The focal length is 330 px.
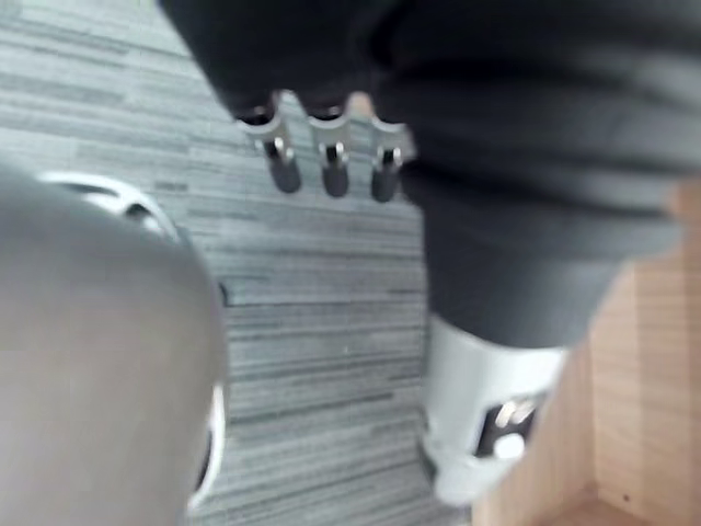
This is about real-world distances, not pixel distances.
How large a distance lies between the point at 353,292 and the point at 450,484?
591 millimetres

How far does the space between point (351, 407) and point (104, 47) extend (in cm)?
73.2

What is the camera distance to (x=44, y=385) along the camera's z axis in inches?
2.85

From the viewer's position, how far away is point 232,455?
535mm

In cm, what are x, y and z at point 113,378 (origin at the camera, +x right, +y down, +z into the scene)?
(-6.3, 2.7, 8.6)

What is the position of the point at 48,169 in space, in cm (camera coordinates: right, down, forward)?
(-43.7, -14.9, 46.5)

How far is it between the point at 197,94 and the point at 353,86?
63.5 centimetres

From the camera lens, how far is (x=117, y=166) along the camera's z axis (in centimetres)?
50.3

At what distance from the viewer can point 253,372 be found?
562 millimetres

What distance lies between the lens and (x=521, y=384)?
6.2 centimetres

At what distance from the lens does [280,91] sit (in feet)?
0.237

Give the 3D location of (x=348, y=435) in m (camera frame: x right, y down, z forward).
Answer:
(-0.017, 0.308, 0.631)

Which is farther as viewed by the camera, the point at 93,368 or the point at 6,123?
the point at 6,123

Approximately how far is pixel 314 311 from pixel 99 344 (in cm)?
54.1

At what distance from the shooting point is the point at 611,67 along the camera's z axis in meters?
0.037

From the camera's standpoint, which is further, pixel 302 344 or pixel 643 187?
pixel 302 344

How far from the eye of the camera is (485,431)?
0.221ft

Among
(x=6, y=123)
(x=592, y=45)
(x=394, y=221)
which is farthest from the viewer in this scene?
(x=394, y=221)

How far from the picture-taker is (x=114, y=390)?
0.283 ft

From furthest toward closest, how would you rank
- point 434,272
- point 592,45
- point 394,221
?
point 394,221
point 434,272
point 592,45

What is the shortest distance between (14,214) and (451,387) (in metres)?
0.103

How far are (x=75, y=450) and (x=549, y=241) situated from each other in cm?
10.9

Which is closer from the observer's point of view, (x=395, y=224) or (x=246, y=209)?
(x=246, y=209)
